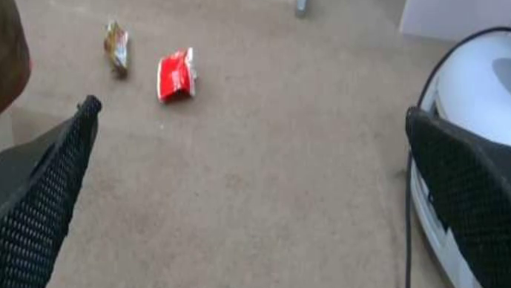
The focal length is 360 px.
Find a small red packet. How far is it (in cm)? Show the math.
Position in the image: (177, 73)
Edges: (157, 77), (195, 72)
Apparent size = √((195 − 157)² + (77 − 72)²) = 38 px
Real size ≈ 9.6 cm
Depth = focal length × real size / apparent size = 360 × 9.6 / 38 = 90.9 cm
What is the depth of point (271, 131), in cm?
83.0
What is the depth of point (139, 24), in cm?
114.5
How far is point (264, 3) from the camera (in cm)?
141.7
